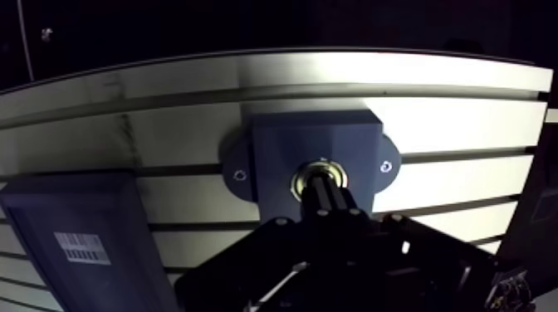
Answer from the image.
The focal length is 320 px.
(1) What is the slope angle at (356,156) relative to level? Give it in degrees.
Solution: 2
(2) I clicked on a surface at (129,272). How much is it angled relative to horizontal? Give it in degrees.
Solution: 3
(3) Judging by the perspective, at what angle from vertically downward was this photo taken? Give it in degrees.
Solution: 27
